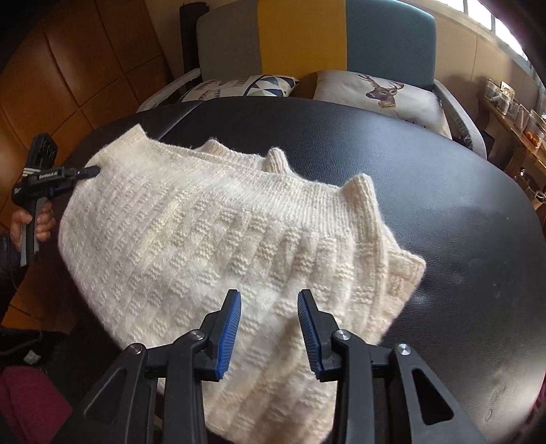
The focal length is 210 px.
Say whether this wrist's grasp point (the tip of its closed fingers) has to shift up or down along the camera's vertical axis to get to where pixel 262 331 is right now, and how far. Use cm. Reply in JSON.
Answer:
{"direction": "down", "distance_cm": 2.0}

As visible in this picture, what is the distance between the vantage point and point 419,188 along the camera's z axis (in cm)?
21.6

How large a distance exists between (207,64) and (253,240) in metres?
1.137

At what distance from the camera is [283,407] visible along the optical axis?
3.64 inches

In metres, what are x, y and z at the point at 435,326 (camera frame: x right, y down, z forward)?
(0.157, 0.083, 0.138)

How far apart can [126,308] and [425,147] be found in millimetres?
448

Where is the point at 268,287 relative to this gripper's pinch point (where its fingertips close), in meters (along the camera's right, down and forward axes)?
(-0.001, -0.004, 0.007)

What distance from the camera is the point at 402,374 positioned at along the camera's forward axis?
0.050m

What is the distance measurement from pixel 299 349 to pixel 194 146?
347 millimetres

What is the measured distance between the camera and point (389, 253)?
14.2cm

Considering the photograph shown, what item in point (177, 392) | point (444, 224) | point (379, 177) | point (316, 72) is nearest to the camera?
point (177, 392)

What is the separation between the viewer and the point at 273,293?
13.3cm

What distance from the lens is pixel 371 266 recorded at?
0.136 meters

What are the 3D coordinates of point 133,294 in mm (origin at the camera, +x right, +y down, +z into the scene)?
(-107, 45, 138)

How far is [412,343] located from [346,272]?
0.102 m

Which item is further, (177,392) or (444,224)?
(444,224)

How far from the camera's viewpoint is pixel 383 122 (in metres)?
0.296

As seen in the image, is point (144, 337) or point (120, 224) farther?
point (120, 224)

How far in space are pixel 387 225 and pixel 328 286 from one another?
118mm

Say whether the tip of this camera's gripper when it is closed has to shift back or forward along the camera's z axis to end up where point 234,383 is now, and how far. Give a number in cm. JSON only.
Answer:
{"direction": "back", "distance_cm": 2.7}

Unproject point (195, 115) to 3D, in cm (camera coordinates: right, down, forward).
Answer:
(-16.9, -28.2, 40.4)

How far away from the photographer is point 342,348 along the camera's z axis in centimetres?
6.8

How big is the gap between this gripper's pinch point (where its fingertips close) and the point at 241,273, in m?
0.028

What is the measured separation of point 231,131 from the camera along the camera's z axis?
33.1 cm

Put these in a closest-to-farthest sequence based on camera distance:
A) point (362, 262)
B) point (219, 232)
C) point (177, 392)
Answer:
point (177, 392), point (362, 262), point (219, 232)

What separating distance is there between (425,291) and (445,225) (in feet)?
0.308

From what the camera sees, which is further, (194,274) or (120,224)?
(120,224)
